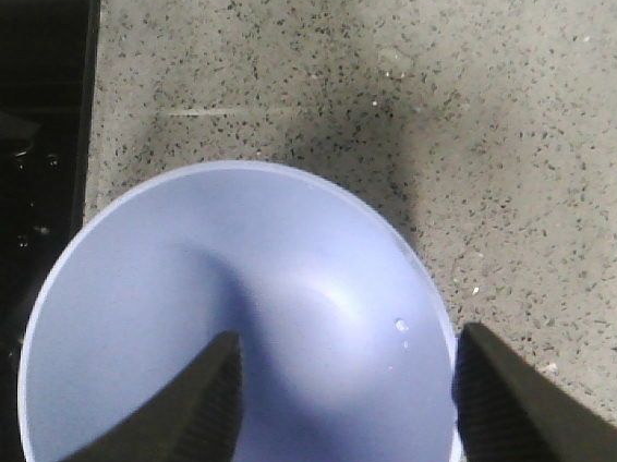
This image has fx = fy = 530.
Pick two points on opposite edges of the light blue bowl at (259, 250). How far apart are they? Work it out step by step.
Actual size ≈ 14.1 cm
Opposite edges: (28, 327), (450, 327)
Size in pixels = 450 - 28 = 422 px
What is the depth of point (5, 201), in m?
0.269
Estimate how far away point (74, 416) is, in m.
0.187
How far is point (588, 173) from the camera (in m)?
0.227
